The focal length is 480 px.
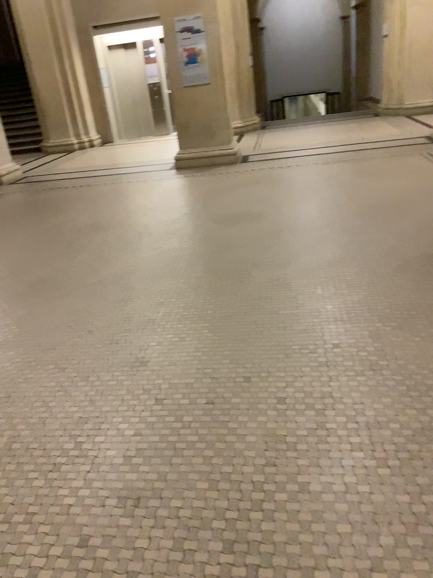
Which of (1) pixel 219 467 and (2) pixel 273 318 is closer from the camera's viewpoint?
(1) pixel 219 467

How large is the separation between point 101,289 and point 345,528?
2.43 meters

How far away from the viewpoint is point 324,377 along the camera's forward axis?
2195mm

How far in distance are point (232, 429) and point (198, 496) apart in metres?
0.36

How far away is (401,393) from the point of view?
80.0 inches

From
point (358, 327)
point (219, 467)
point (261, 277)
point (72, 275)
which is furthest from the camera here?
point (72, 275)

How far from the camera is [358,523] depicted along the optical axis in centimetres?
148

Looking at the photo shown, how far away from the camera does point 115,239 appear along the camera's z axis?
4512 mm

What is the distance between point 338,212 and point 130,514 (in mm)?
3465

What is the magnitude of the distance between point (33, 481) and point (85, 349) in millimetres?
934

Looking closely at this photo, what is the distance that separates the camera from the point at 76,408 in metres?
2.18

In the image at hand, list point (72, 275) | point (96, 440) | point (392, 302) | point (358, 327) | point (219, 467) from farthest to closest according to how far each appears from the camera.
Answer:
1. point (72, 275)
2. point (392, 302)
3. point (358, 327)
4. point (96, 440)
5. point (219, 467)

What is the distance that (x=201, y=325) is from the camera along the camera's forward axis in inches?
109

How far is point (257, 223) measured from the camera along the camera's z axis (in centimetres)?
443

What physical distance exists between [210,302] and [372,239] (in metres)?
1.49

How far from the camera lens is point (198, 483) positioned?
67.3 inches

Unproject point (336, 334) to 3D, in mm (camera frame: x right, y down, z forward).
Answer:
(636, 271, 2516)

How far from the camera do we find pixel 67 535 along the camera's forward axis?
1568 millimetres

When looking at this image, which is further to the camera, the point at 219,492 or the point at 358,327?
the point at 358,327

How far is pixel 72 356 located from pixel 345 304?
5.18 feet

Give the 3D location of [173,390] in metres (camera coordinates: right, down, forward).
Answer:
(-0.20, 0.50, 2.23)

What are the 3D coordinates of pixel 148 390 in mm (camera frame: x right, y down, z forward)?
(-315, 509, 2252)

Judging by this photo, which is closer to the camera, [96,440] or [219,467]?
[219,467]
